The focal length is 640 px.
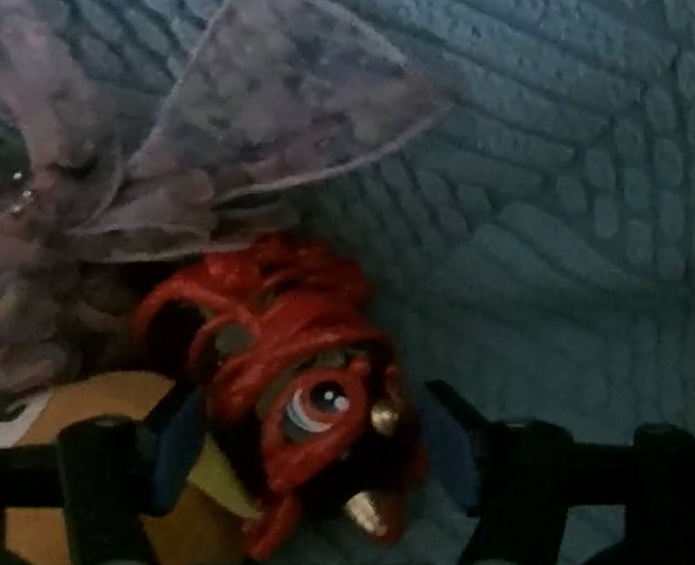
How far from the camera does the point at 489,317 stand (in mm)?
181

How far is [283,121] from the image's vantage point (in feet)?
0.46

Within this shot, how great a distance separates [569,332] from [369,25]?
10.7cm

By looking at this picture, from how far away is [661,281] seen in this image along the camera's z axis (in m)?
0.16

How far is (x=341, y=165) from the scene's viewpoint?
0.485ft

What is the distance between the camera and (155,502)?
9.3cm

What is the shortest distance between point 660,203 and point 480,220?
0.153ft

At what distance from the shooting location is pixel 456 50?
12.3 cm

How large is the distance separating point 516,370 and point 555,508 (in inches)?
4.68

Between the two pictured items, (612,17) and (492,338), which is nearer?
(612,17)

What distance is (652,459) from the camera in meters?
0.08

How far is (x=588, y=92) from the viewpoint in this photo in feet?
0.41

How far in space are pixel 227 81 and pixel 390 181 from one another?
4.5 cm

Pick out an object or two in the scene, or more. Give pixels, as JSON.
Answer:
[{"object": "red toy", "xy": [300, 389]}, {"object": "purple bow", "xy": [95, 175]}]

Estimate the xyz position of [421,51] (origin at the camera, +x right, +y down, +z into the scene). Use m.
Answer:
(0.016, -0.047, 0.124)

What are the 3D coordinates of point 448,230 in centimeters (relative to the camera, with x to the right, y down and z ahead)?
(2.6, -1.3, 16.1)

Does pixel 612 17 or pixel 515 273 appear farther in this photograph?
pixel 515 273

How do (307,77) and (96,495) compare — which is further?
(307,77)
